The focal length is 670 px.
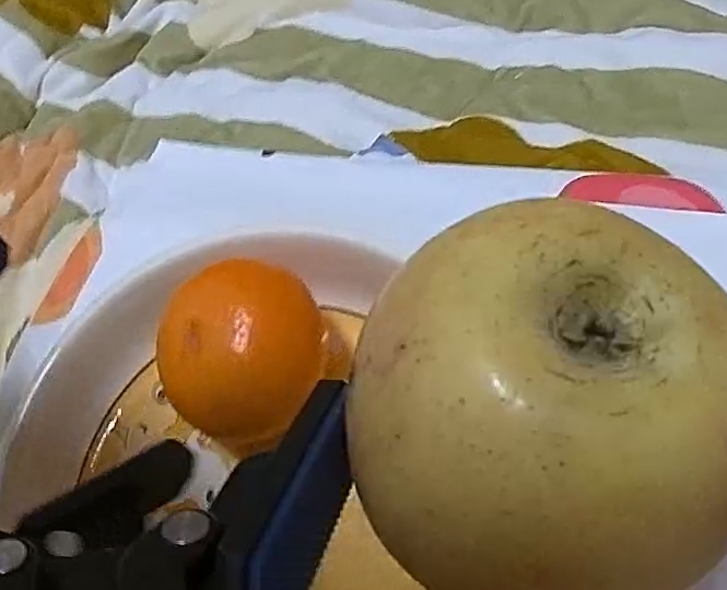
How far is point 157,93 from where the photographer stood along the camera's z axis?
28.45 inches

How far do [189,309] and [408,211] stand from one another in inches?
4.11

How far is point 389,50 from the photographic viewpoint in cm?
62.6

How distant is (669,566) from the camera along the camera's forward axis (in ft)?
0.264

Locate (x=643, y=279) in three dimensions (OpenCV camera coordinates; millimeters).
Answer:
(40, -2, 90)

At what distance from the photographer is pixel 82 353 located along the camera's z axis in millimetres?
243

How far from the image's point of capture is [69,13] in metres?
0.824

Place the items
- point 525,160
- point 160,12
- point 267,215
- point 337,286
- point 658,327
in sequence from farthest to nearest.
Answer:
1. point 160,12
2. point 525,160
3. point 267,215
4. point 337,286
5. point 658,327

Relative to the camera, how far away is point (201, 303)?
204mm

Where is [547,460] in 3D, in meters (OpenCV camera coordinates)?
(0.022, 0.021, 0.078)

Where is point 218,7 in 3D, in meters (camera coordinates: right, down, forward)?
(-0.194, -0.338, 0.756)

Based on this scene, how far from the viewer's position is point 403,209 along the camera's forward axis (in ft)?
0.889

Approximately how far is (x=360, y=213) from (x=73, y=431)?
0.481 ft

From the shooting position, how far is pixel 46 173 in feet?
2.312

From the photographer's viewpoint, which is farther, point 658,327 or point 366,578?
point 366,578

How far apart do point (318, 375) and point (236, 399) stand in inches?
1.02

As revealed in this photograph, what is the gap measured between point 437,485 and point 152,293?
186 mm

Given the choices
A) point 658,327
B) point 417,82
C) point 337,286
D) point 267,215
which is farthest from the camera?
point 417,82

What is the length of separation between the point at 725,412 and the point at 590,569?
0.028 m

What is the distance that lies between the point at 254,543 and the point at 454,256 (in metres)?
0.049

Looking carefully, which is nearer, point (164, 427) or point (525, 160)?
point (164, 427)

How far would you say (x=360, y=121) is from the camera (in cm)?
59.3

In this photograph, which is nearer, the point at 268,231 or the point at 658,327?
the point at 658,327
